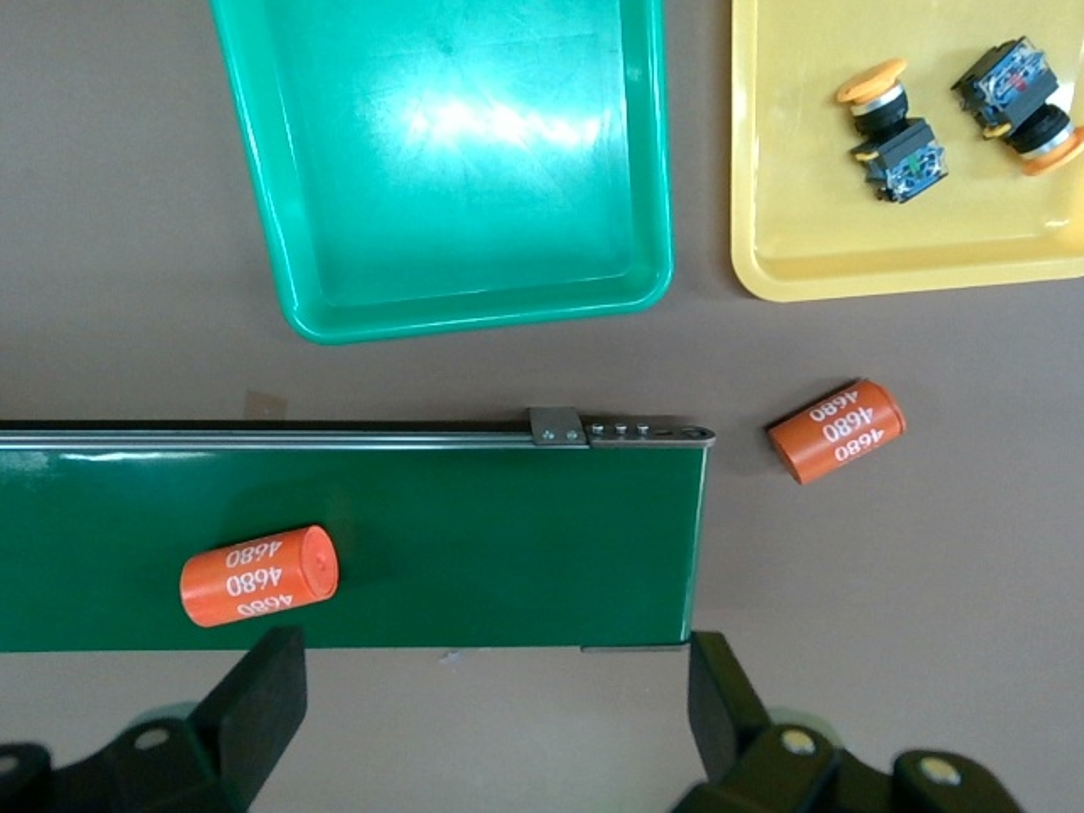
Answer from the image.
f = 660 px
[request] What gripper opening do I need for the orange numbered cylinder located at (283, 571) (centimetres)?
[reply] roughly 4.7 cm
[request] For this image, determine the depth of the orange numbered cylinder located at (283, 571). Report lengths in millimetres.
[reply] roughly 394 mm
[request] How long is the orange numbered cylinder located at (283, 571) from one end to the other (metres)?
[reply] roughly 0.092 m
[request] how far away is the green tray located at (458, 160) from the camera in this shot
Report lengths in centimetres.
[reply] roughly 41.4 cm
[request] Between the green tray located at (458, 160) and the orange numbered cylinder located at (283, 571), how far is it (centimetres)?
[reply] roughly 27.6 cm
